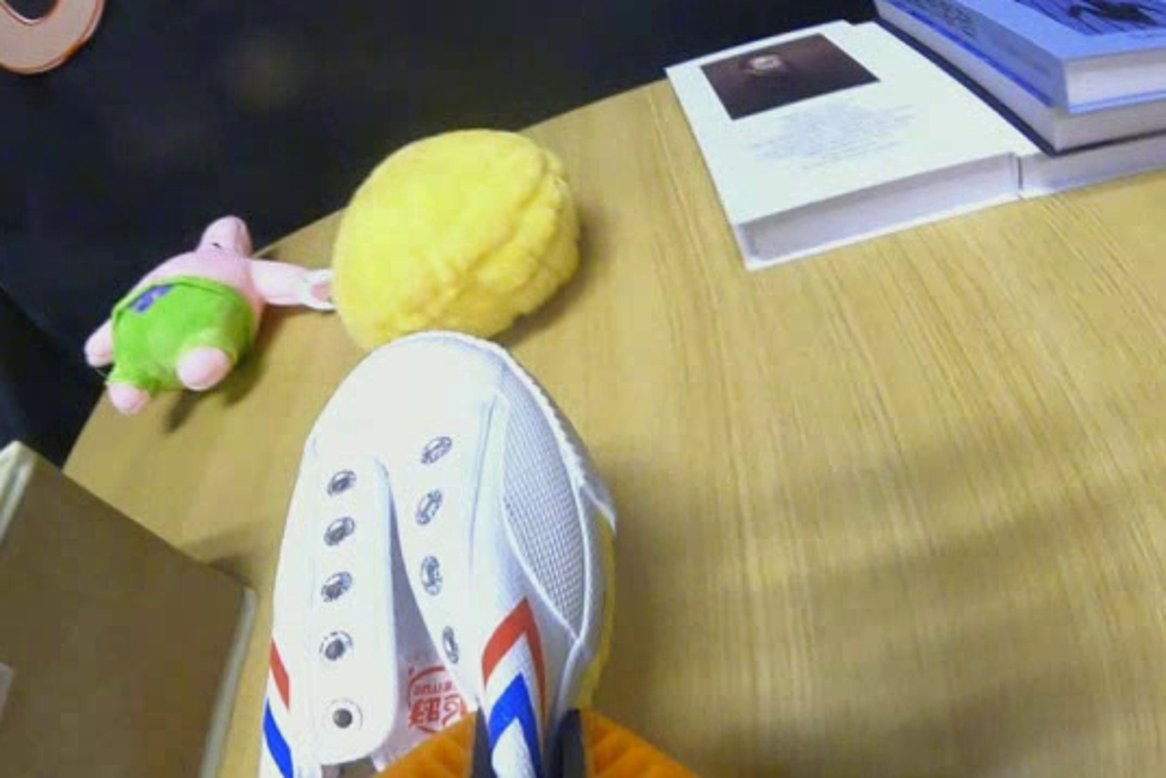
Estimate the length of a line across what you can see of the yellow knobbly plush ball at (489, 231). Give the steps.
Actual size ~ 13.8 cm
Edge pixels: (334, 246), (577, 223)
Size in pixels = sqrt((577 - 334)**2 + (246 - 223)**2) = 244 px
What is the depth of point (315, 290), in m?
0.55
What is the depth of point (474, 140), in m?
0.40
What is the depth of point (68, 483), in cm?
28.4
